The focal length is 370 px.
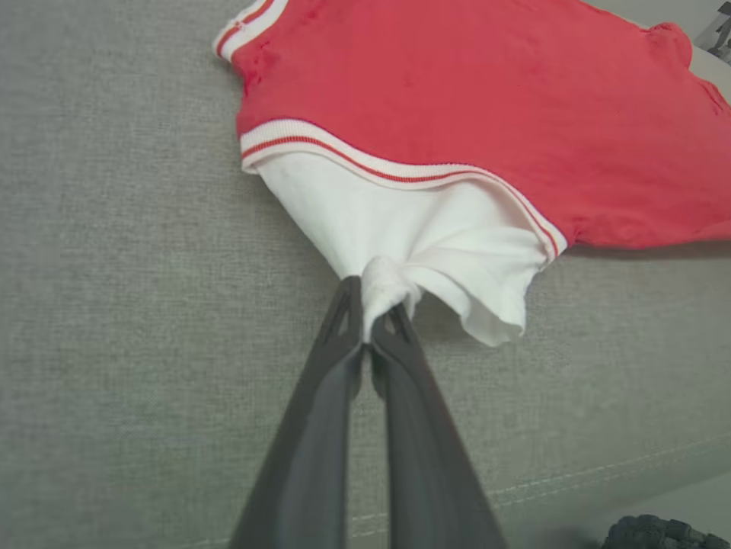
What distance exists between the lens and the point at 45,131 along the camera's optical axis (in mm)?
149

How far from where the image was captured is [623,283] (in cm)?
22.0

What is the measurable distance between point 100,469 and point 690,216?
35.2 cm

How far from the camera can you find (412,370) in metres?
0.075

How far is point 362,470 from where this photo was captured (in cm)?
14.3

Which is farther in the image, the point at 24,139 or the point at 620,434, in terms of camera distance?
the point at 620,434

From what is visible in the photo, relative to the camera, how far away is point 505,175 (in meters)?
0.204

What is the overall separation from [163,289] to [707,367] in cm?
29.6

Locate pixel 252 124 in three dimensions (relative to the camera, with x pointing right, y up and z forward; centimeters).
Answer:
(-4.9, 6.6, 15.7)

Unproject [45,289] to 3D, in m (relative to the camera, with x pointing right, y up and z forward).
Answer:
(-0.117, -0.006, 0.129)

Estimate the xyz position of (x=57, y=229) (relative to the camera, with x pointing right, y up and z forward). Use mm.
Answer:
(-120, 18, 136)

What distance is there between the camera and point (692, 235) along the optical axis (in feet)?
0.809

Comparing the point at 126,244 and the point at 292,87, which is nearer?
the point at 126,244

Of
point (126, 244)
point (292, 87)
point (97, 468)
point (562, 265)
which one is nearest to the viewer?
point (97, 468)

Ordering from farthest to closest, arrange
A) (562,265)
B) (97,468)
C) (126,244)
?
1. (562,265)
2. (126,244)
3. (97,468)

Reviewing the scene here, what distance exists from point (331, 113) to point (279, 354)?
0.375 ft

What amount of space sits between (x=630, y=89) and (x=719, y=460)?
0.269m

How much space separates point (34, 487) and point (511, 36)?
0.357 meters

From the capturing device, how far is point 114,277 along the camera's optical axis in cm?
13.7

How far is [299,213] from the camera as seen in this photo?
0.470ft

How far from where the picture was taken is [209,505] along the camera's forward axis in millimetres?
125

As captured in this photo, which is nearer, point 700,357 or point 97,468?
point 97,468

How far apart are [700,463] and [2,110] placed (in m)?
0.380
